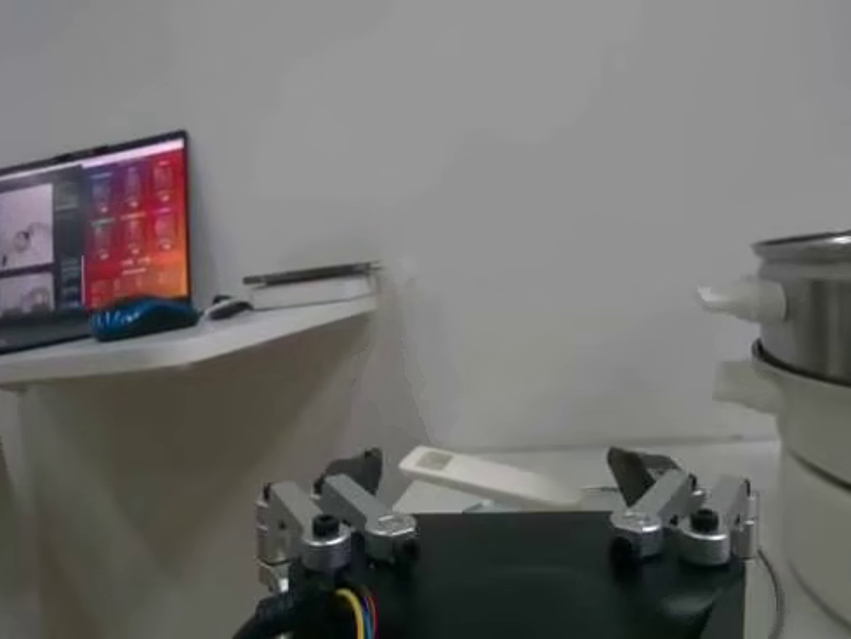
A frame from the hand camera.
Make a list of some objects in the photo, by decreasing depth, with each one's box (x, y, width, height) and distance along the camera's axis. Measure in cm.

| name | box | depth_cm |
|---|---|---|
| book | [250, 273, 125, 38] | 69.0 |
| blue computer mouse | [90, 297, 110, 45] | 51.5 |
| white plastic handle | [399, 446, 185, 63] | 44.1 |
| white plastic handle | [712, 359, 71, 56] | 37.4 |
| white plastic handle | [698, 276, 89, 47] | 34.5 |

